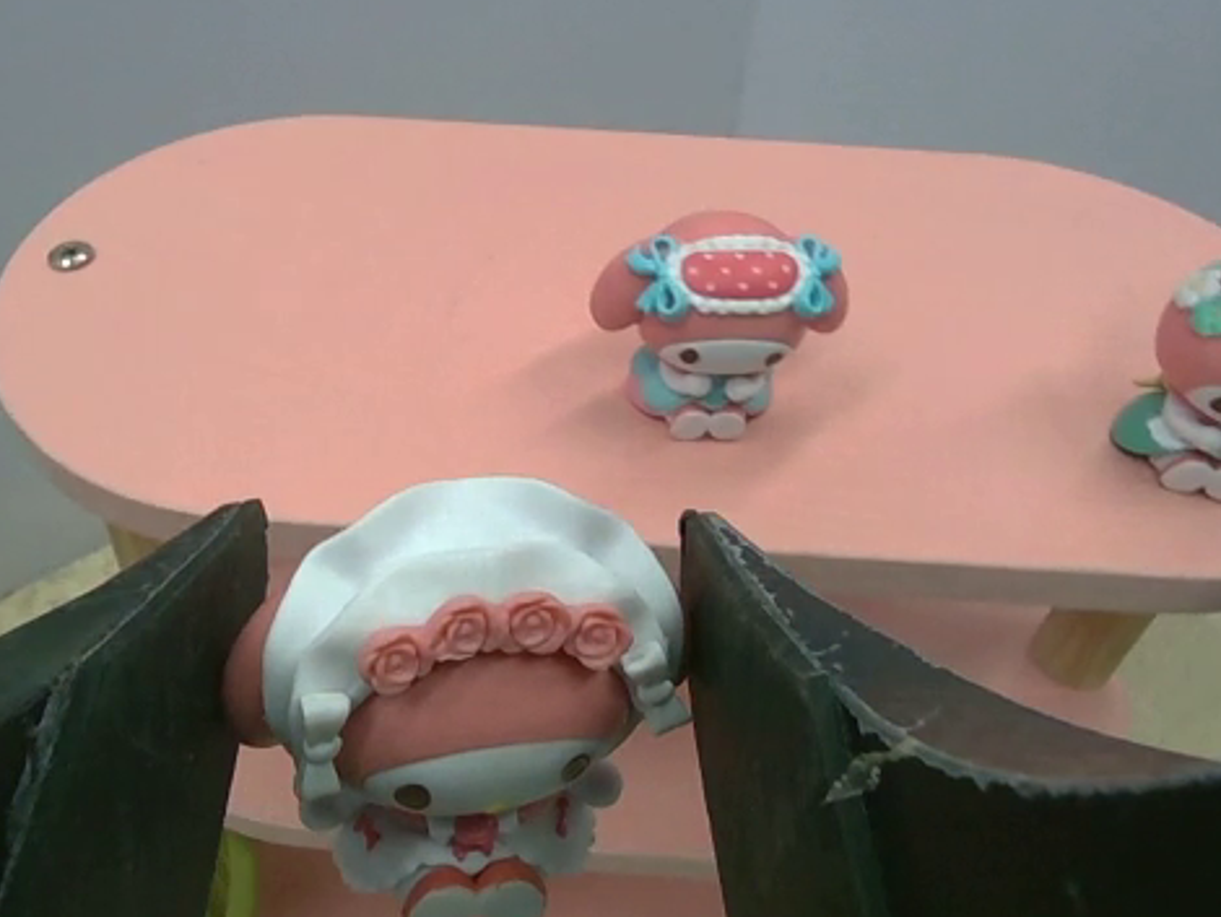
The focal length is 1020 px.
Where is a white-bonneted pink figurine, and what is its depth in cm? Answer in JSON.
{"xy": [453, 663], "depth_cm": 11.3}
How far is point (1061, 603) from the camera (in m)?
0.240
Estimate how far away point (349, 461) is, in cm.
24.5
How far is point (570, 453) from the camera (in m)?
0.251
